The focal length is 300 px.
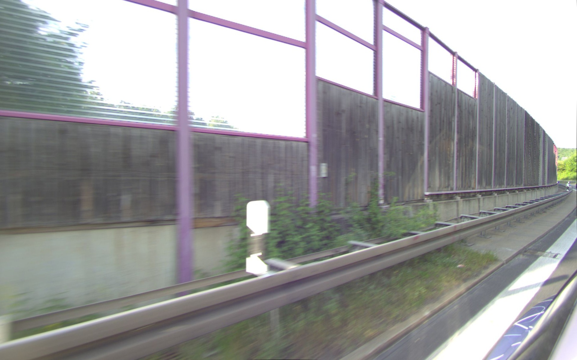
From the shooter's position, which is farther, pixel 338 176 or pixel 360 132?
pixel 360 132

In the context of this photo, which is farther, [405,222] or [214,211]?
[405,222]

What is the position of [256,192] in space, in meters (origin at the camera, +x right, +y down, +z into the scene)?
(-0.40, 0.22, 4.32)

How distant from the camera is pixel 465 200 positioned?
8.74 metres

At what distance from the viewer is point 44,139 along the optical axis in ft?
10.3

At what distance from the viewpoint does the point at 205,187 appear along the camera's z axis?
3937 millimetres

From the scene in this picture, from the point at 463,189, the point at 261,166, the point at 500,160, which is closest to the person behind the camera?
the point at 261,166

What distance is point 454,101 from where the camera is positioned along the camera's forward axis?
838 centimetres

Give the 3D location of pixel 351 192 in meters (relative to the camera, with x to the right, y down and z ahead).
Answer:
(1.21, 0.27, 5.40)

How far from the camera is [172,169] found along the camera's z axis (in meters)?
3.72

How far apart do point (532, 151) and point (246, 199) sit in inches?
755

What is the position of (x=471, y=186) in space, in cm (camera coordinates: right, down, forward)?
(599, 31, 954)

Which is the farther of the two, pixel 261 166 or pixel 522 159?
pixel 522 159

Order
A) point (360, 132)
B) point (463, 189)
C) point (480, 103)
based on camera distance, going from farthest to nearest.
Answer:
point (480, 103) > point (463, 189) > point (360, 132)

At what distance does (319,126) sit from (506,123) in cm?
1146

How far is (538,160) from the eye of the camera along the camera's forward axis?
1809 cm

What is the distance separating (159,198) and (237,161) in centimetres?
112

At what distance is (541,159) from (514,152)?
8.04 meters

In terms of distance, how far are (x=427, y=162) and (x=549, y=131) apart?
22421mm

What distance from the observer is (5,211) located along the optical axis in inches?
117

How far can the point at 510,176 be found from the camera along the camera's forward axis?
12933mm

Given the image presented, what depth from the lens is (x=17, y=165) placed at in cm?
302

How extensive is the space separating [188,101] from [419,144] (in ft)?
18.1
